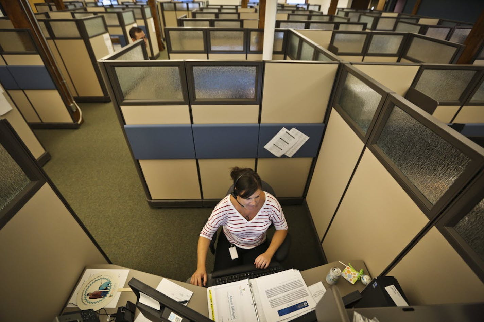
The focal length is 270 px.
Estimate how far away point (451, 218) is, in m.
0.931
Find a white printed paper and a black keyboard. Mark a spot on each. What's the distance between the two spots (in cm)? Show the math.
White printed paper: pixel (98, 271), depth ~ 131.1 cm
Black keyboard: pixel (246, 275), depth ~ 136.5 cm
Offset in the image plane ~ 73.9 cm
Depth offset = 136.5 - 131.1 = 5.4 cm
Straight-line distance = sqrt(offset in the image plane**2 + depth offset**2) = sqrt(73.9**2 + 5.4**2) = 74.1 cm
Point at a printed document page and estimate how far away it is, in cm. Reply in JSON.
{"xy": [231, 302], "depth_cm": 119.8}
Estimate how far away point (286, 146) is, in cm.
201.7
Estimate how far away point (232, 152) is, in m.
2.042
